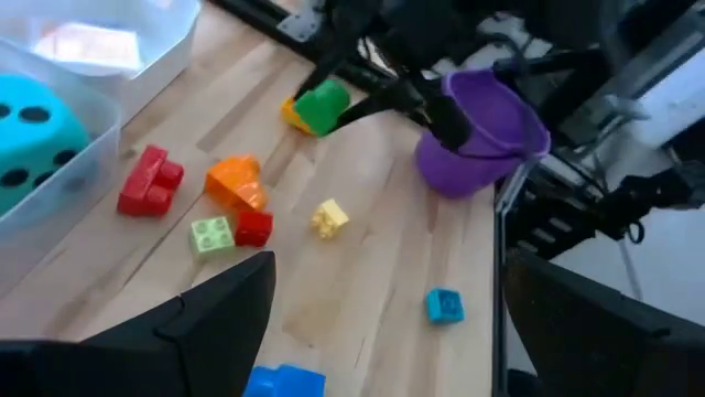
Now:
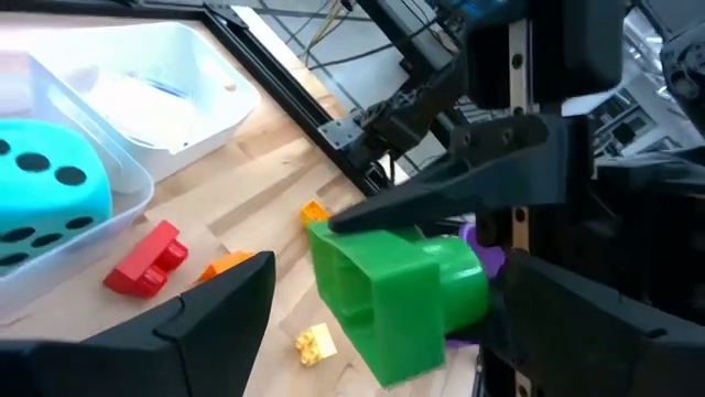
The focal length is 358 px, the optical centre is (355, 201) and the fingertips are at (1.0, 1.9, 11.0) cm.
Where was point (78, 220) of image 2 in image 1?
[61, 155]
